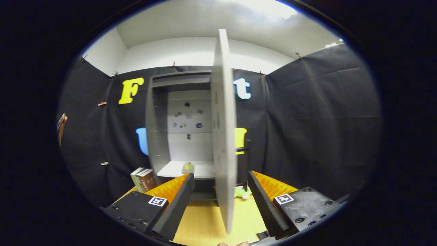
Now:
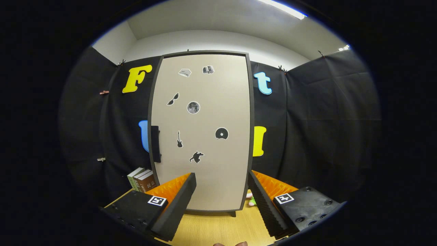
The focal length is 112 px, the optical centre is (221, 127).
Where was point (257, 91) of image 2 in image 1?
[236, 97]
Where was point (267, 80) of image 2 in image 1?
[247, 85]
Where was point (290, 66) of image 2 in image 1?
[270, 69]
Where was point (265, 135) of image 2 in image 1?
[245, 135]
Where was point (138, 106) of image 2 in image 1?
[134, 116]
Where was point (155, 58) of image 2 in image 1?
[145, 70]
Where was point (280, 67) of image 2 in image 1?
[260, 71]
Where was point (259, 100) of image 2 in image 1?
[239, 105]
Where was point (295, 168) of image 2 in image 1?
[277, 164]
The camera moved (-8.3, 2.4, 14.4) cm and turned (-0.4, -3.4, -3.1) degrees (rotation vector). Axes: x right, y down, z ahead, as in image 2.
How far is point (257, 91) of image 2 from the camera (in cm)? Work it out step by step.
In image 1: (236, 97)
Lens distortion: too large to triangulate
Estimated depth: about 92.7 cm
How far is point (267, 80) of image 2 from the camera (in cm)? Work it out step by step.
In image 1: (247, 85)
Lens distortion: too large to triangulate
Estimated depth: about 94.1 cm
